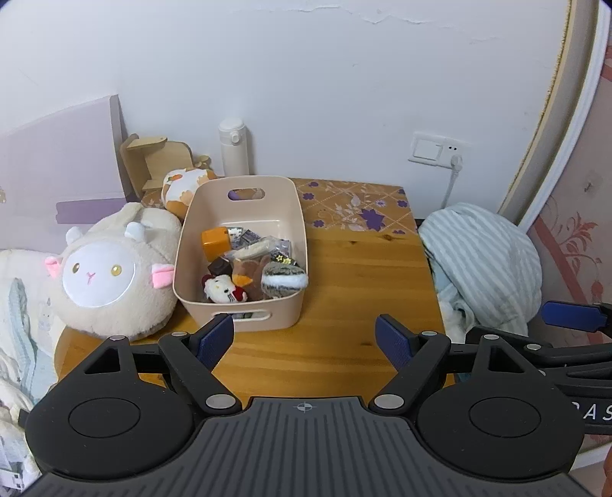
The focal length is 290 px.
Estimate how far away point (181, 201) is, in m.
0.57
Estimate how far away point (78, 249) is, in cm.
38.9
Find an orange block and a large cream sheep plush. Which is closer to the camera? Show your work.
Orange block: at (216, 237), depth: about 50.7 cm
Large cream sheep plush: at (111, 264), depth: about 37.9 cm
Depths: 37.9 < 50.7
Answer: large cream sheep plush
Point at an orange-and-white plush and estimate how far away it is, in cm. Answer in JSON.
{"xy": [184, 187], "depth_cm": 58.2}
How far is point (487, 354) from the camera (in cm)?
7.7
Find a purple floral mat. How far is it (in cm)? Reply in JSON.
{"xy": [352, 207], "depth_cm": 68.4}
